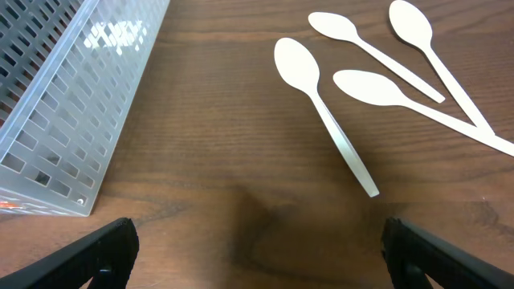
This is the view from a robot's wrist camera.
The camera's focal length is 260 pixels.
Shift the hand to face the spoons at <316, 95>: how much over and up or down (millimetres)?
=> Right 56 mm, up 12 mm
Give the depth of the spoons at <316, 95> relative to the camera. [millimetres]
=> 239 mm
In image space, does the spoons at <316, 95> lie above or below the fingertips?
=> Above
